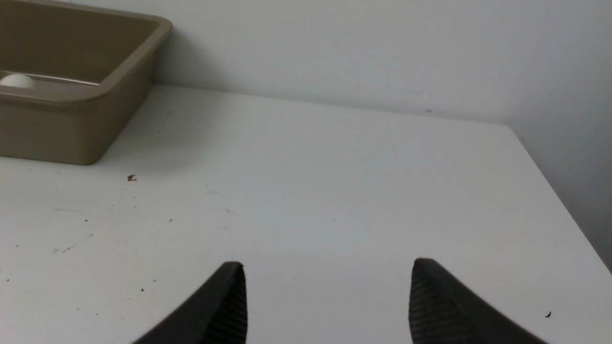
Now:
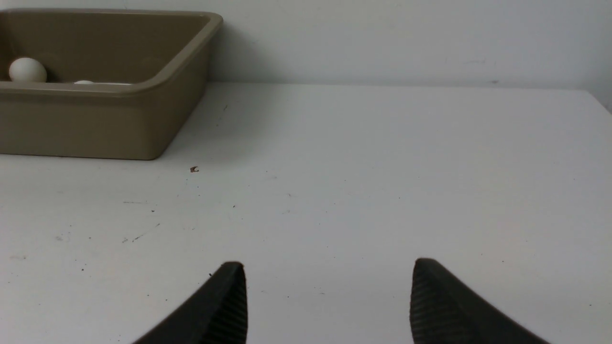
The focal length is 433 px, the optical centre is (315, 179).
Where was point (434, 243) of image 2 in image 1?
[359, 267]
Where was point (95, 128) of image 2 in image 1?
[29, 130]
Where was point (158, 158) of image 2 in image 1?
[94, 164]
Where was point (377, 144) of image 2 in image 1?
[316, 164]
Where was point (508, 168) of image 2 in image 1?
[432, 197]
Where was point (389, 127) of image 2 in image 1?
[329, 148]
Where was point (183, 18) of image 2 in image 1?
[131, 19]
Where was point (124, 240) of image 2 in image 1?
[54, 250]
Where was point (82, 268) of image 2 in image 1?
[8, 278]
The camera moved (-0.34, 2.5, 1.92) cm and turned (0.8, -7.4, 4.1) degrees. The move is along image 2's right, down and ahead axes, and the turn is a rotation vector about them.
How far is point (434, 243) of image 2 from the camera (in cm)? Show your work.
Same point in image 1: (359, 267)
Lens distortion: small
Corrected for the turn = (359, 267) rotated by (-0.8, 7.4, -4.1) degrees = (423, 270)
Disparity in y = 270 - 243 = 27 px
Pixels from centre = 270 - 179 = 91 px
Depth = (focal length × move down - pixels from centre × move ahead) / disparity = (433 × 2.5 - 91 × 1.92) / 27 = (1082.5 - 174.72) / 27 = 907.78 / 27 = 33.6 cm
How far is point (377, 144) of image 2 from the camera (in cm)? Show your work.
Same point in image 1: (316, 164)
Lens distortion: small
Corrected for the turn = (316, 164) rotated by (-0.8, 7.4, -4.1) degrees = (371, 168)
Disparity in y = 168 - 144 = 24 px
Pixels from centre = 168 - 179 = -11 px
Depth = (focal length × move down - pixels from centre × move ahead) / disparity = (433 × 2.5 - (-11) × 1.92) / 24 = (1082.5 - (-21.12)) / 24 = 1103.62 / 24 = 46.0 cm
